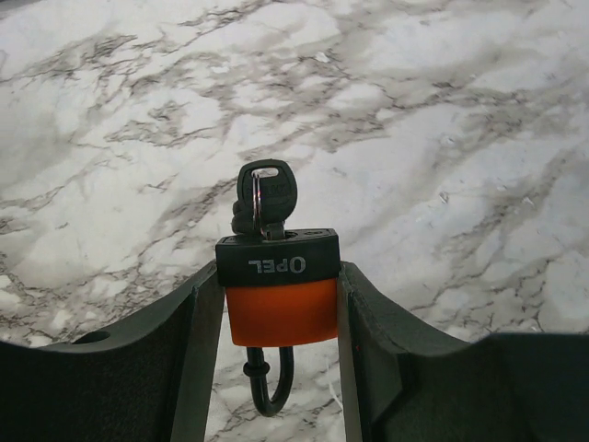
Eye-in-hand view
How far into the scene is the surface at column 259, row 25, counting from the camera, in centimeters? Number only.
31.3
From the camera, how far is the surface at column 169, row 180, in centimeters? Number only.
28.4
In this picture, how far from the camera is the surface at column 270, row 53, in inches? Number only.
12.0
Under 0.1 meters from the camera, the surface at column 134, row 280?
nope
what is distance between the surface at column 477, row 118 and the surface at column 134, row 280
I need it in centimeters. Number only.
28.7
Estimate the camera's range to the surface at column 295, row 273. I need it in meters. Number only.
0.129
